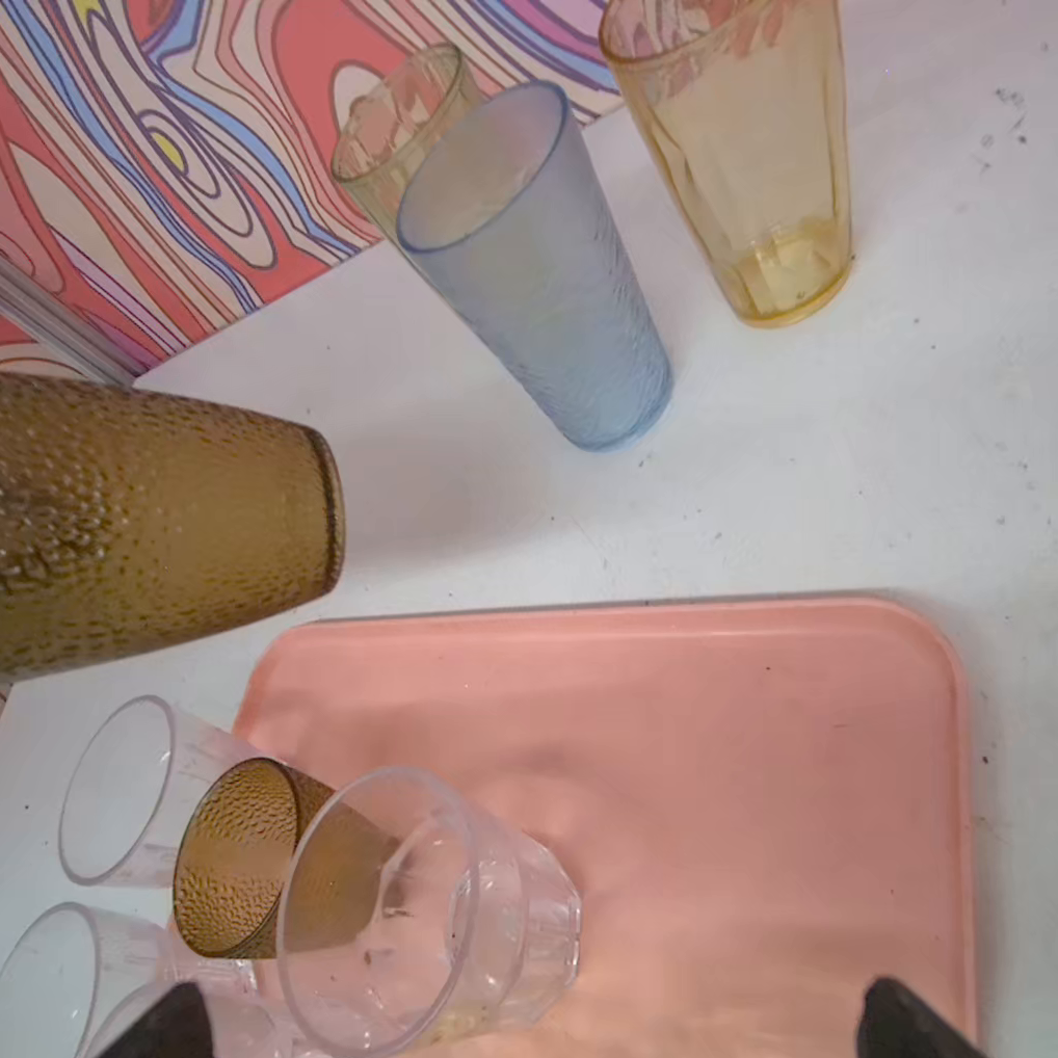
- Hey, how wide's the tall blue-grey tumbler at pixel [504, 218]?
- 7.5 cm
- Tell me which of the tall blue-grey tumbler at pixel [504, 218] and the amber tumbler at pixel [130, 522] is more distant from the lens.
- the tall blue-grey tumbler
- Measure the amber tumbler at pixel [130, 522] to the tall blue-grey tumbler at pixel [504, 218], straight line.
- 16.7 cm
